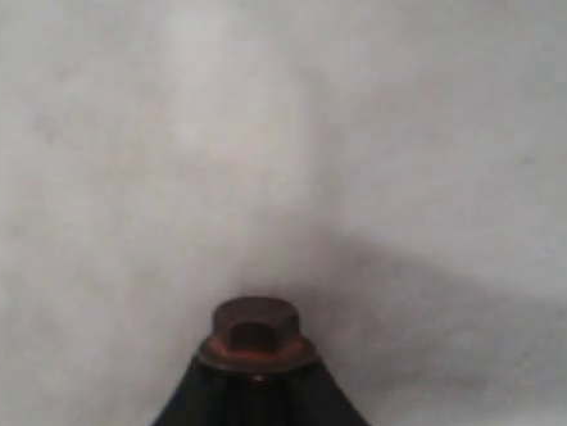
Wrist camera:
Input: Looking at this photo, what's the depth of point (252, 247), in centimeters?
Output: 13.0 cm
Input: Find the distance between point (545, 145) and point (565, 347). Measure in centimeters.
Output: 4.1 cm
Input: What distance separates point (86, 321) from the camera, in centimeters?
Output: 13.3 cm
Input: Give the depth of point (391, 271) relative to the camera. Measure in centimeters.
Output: 13.0 cm
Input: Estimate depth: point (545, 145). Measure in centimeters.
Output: 12.5 cm
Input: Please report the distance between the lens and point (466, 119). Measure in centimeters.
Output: 12.5 cm
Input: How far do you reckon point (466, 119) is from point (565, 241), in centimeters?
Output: 3.1 cm
